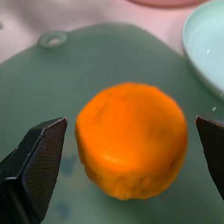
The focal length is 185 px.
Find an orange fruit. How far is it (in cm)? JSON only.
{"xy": [132, 138], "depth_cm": 8.1}
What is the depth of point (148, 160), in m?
0.077
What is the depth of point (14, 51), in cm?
21.4
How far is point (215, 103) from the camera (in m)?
0.152
